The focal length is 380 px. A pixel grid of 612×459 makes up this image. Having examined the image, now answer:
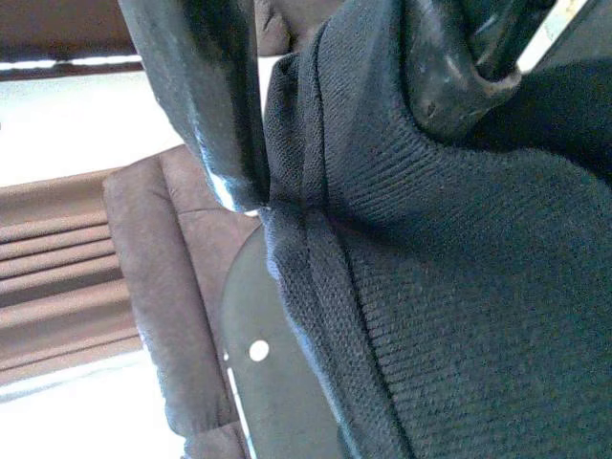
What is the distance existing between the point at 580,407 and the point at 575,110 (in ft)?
0.195

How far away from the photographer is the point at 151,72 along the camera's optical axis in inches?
2.49

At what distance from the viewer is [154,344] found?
0.978m

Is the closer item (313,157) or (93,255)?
(313,157)

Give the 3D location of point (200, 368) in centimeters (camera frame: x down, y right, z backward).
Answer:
(33.4, -26.2, -94.1)

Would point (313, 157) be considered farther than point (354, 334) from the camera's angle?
Yes

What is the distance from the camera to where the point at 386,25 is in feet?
0.206

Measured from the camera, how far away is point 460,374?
63mm

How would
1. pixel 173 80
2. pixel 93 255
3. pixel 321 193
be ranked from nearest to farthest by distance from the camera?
pixel 173 80 < pixel 321 193 < pixel 93 255

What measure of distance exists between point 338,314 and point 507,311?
0.029 m

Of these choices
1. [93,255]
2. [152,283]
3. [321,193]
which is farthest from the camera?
[93,255]

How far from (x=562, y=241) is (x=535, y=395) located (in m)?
0.027

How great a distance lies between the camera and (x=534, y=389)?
0.062 metres

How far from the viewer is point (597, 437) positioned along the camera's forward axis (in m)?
0.061

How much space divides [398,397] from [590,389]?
3.0 centimetres

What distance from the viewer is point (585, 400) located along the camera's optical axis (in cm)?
6.1

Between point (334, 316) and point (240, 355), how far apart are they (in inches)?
15.37

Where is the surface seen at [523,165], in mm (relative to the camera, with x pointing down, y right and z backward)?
(-12, 37, -66)

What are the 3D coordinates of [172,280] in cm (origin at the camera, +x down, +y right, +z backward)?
(12.6, -35.3, -101.1)

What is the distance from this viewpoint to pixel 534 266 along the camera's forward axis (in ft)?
0.226

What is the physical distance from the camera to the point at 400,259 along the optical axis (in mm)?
72
